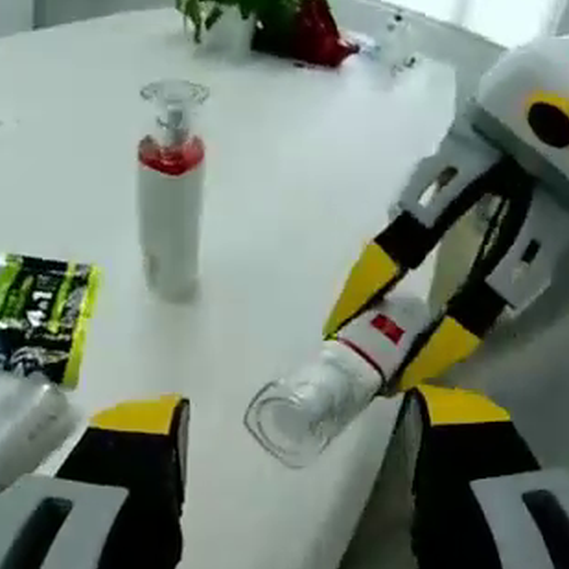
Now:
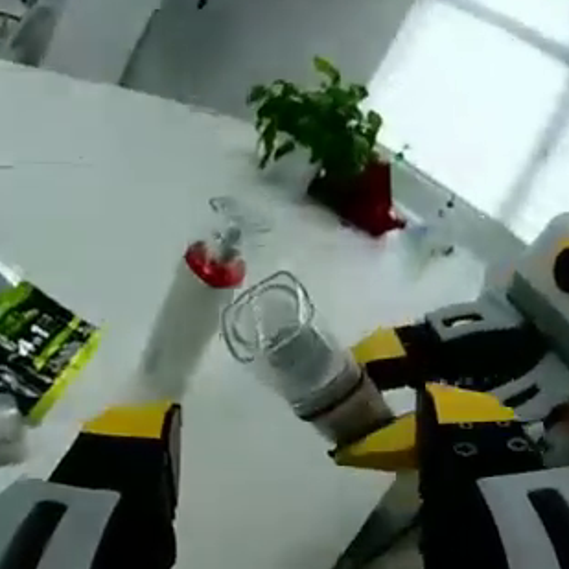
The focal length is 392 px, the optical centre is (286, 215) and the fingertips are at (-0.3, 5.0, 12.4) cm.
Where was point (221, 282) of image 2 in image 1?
[184, 166]
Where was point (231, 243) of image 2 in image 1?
[176, 126]
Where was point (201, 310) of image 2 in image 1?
[174, 201]
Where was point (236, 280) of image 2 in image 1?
[198, 158]
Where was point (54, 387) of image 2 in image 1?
[75, 343]
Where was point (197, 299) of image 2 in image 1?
[170, 190]
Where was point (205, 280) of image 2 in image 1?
[167, 172]
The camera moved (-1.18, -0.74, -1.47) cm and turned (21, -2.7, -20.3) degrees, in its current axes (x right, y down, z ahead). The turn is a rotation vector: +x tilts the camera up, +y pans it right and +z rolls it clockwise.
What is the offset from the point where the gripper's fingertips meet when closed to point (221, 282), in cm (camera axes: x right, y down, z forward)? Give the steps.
In image 1: (184, 166)
Lens distortion: too large to triangulate
Estimated depth ≈ 25.8 cm
Right of the camera = (x − centre x) × depth ÷ focal length = (221 − 286) × 25.8 ÷ 392 = -4.3 cm
Down from the camera = (y − centre y) × depth ÷ focal length = (282 − 215) × 25.8 ÷ 392 = 4.4 cm
From the fingertips = (right, down, depth) − fingertips = (-4.3, 4.4, 25.8) − (-0.3, 5.0, 12.4) = (-4.0, -0.6, 13.4) cm
Would closing now pinch that exact spot? no
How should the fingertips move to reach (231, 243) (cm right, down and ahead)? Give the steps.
In image 1: (176, 126)
Lens distortion: too large to triangulate
Estimated depth ≈ 25.7 cm
Right of the camera = (x − centre x) × depth ÷ focal length = (231 − 286) × 25.7 ÷ 392 = -3.6 cm
Down from the camera = (y − centre y) × depth ÷ focal length = (243 − 215) × 25.7 ÷ 392 = 1.8 cm
From the fingertips = (right, down, depth) − fingertips = (-3.6, 1.8, 25.7) − (-0.3, 5.0, 12.4) = (-3.3, -3.2, 13.3) cm
Would closing now pinch that exact spot? no
